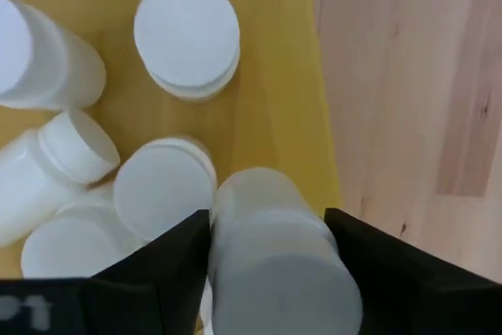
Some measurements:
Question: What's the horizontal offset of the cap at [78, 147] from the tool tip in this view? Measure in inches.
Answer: Around 3.3 in left.

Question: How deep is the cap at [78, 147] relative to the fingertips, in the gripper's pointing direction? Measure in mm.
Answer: It's 34 mm.

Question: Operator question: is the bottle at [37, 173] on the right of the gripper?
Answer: No

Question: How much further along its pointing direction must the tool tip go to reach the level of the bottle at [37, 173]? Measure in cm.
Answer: The bottle at [37, 173]: 2.9 cm.

